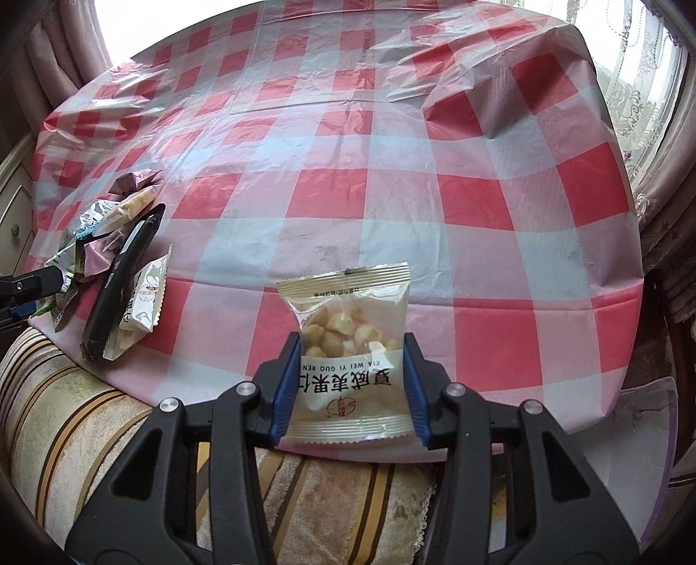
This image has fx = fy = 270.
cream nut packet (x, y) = (349, 343)
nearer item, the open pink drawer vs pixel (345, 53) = no open pink drawer in this image
